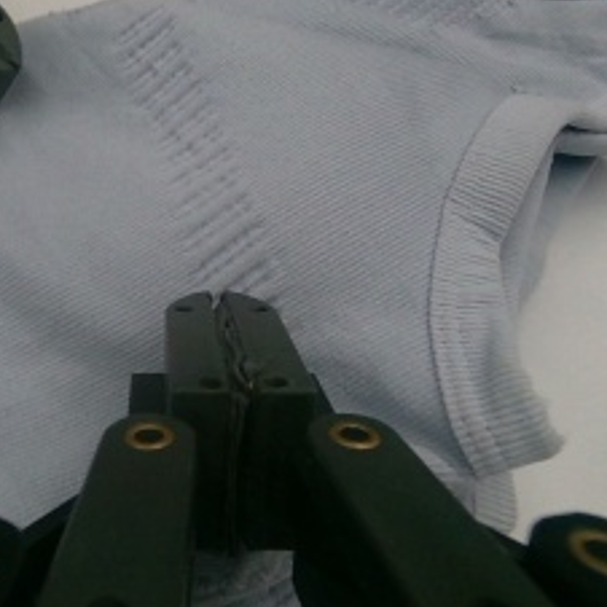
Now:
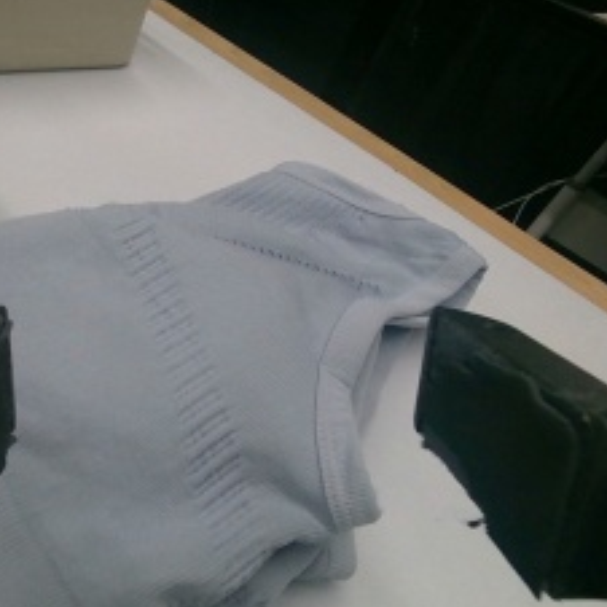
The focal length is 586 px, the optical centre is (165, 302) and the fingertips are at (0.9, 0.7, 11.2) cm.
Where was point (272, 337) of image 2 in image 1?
[365, 162]
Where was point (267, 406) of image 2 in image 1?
[346, 285]
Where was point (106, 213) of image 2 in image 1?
[105, 12]
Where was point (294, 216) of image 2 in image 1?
[406, 6]
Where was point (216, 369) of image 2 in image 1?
[265, 225]
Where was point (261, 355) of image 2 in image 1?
[345, 193]
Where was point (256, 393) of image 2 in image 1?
[329, 264]
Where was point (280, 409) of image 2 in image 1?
[369, 287]
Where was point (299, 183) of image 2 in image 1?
out of view
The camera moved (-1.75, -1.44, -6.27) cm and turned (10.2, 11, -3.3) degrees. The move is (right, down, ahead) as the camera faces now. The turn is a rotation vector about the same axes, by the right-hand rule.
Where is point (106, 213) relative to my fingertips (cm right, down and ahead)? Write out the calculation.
In image 1: (105, 12)
Lens distortion: small
Corrected for the turn = (105, 12) rotated by (-10.2, -11, 3.3) degrees = (9, 119)
Parallax in x = 9 - 106 = -97 px
Pixels from centre = 9 - 165 = -156 px
Depth = (focal length × move right - pixels from centre × move ahead) / parallax = (586 × (-1.75) - (-156) × (-6.27)) / (-97) = (-1025.5 - 978.12) / (-97) = -2003.62 / (-97) = 20.7 cm
Right of the camera = (x - centre x) × depth / focal length = (106 - 165) × 20.7 / 586 = -2.1 cm
Down from the camera = (y - centre y) × depth / focal length = (213 - 302) × 20.7 / 586 = -3.1 cm
From the fingertips = (right, down, depth) - fingertips = (-2.1, -3.1, 20.7) - (0.9, 0.7, 11.2) = (-3.0, -3.8, 9.5) cm
Between the fingers? no
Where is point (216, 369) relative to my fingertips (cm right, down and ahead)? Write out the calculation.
In image 1: (265, 225)
Lens distortion: small
Corrected for the turn = (265, 225) rotated by (-10.2, -11, 3.3) degrees = (152, 333)
Parallax in x = 152 - 216 = -64 px
Pixels from centre = 152 - 165 = -13 px
Depth = (focal length × move right - pixels from centre × move ahead) / parallax = (586 × (-1.75) - (-13) × (-6.27)) / (-64) = (-1025.5 - 81.51) / (-64) = -1107.01 / (-64) = 17.3 cm
Right of the camera = (x - centre x) × depth / focal length = (216 - 165) × 17.3 / 586 = 1.5 cm
Down from the camera = (y - centre y) × depth / focal length = (369 - 302) × 17.3 / 586 = 2.0 cm
From the fingertips = (right, down, depth) - fingertips = (1.5, 2.0, 17.3) - (0.9, 0.7, 11.2) = (0.6, 1.3, 6.1) cm
Between the fingers? no
